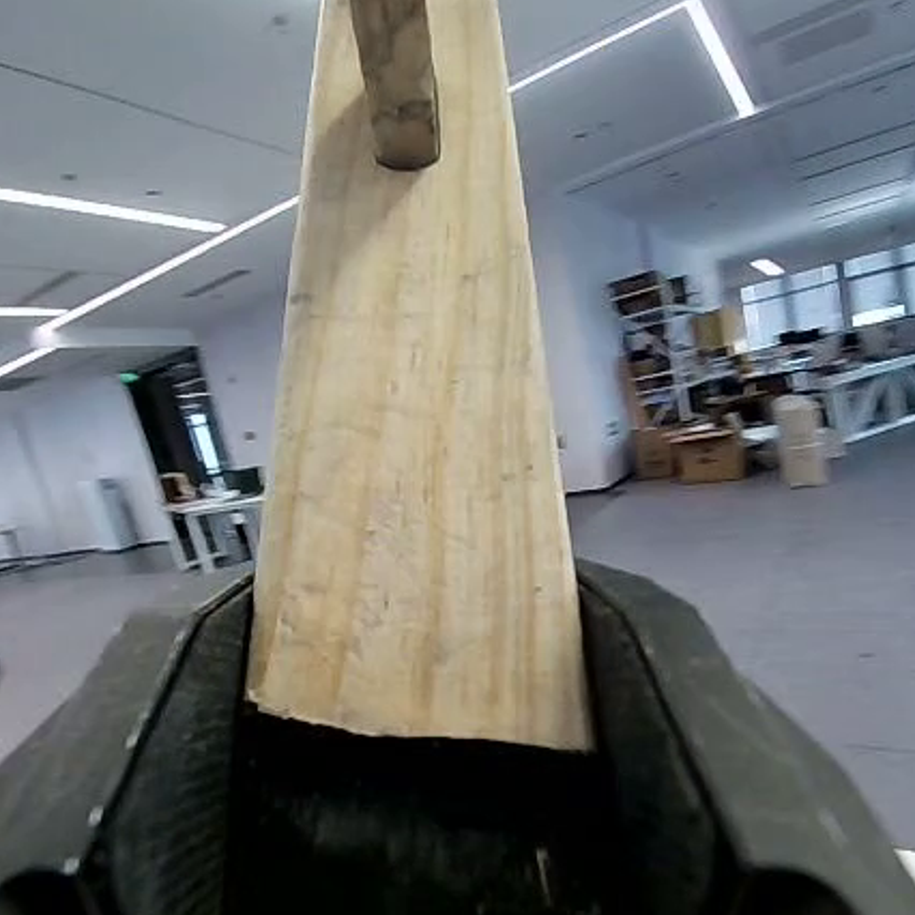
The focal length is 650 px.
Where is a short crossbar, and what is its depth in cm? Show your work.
Pixel: (394, 71)
Opposite edges: (364, 79), (434, 70)
Size in pixels = sqrt((434 - 364)**2 + (79 - 70)**2) = 71 px
Real size ~ 1.1 cm
Depth = focal length * real size / size in pixels = 650 * 1.1 / 71 = 10.1 cm
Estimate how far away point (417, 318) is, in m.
0.098
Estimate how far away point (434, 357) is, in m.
0.095
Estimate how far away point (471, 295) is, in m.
0.099
